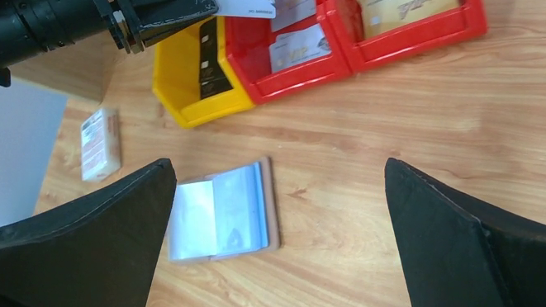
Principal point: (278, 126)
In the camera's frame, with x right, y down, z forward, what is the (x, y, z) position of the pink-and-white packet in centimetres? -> (-29.0, 2.8, 57.3)
